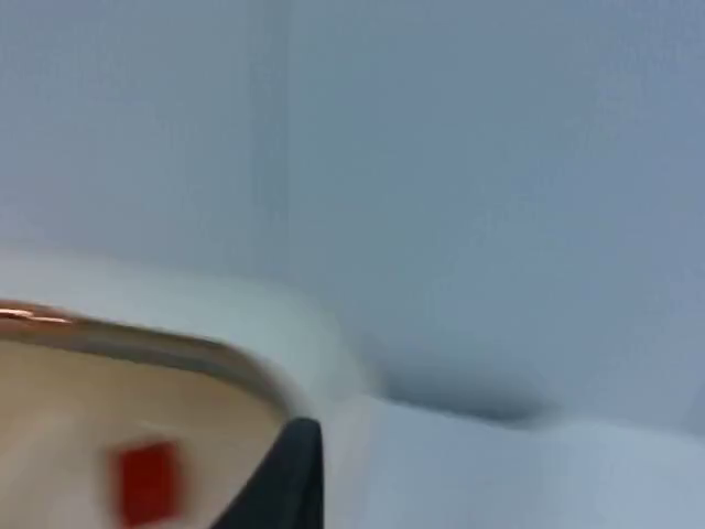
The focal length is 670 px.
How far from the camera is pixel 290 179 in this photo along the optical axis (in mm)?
526

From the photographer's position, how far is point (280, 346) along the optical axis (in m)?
0.381

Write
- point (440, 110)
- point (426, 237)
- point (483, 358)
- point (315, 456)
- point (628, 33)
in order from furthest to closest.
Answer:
1. point (483, 358)
2. point (426, 237)
3. point (440, 110)
4. point (628, 33)
5. point (315, 456)

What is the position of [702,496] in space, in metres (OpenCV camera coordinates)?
(0.287, 0.174, 0.554)

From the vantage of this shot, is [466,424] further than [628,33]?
Yes

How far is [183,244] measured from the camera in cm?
60.5

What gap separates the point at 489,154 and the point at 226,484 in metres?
0.325

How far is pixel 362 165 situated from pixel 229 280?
0.196 metres

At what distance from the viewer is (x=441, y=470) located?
0.579 m

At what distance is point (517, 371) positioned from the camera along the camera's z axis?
61.3cm

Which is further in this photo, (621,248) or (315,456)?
(621,248)

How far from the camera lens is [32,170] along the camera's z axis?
592mm

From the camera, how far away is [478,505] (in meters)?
0.551

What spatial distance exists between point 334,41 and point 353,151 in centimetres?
8.2

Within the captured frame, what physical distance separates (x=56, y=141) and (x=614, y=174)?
1.435ft

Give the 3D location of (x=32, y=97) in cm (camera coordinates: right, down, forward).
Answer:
(-25.4, -14.9, 54.1)

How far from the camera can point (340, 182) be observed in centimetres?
51.6

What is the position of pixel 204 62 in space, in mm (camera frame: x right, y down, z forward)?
(-104, -157, 480)

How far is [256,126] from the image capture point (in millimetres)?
503

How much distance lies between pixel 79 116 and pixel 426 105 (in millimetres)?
282

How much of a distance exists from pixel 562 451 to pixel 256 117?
38.3 centimetres

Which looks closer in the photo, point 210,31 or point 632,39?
point 632,39

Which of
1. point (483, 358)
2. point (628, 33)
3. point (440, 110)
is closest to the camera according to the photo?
point (628, 33)
